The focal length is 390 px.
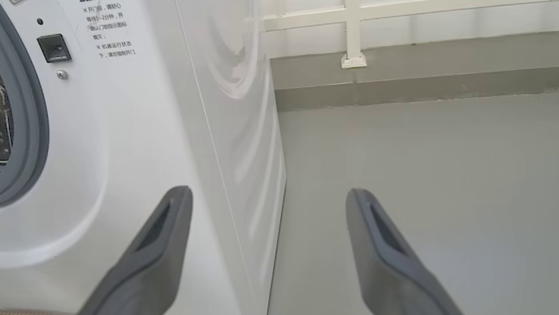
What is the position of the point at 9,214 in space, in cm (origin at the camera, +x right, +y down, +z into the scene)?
(-29.9, 6.3, 41.9)

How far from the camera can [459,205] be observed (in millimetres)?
733

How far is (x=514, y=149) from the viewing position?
2.746 feet

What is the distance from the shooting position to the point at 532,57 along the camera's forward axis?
102.1 centimetres

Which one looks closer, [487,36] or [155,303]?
[155,303]

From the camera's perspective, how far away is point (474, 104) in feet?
3.28

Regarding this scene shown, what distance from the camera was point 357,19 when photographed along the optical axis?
3.392ft

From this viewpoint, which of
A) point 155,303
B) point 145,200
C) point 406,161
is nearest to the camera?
point 155,303

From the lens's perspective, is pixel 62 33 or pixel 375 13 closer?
pixel 62 33

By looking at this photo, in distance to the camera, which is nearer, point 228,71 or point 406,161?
point 228,71

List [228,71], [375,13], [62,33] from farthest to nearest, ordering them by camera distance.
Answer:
[375,13] → [228,71] → [62,33]

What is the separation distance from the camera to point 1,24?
0.29 m

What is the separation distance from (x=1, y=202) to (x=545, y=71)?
1124 millimetres

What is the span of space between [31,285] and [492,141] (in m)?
0.88

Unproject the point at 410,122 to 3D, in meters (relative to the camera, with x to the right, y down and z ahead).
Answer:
(0.318, -0.087, 0.980)

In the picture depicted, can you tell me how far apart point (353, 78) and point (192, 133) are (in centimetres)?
79.9

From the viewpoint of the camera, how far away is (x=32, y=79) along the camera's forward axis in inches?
12.41

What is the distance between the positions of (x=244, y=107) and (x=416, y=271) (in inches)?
17.15

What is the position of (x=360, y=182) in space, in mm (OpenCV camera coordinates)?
(162, 50, 818)

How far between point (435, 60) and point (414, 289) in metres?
1.11

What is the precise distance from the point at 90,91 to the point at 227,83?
0.15 metres

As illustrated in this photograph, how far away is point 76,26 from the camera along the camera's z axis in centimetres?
26.3

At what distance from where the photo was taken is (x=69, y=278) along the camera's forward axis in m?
0.44
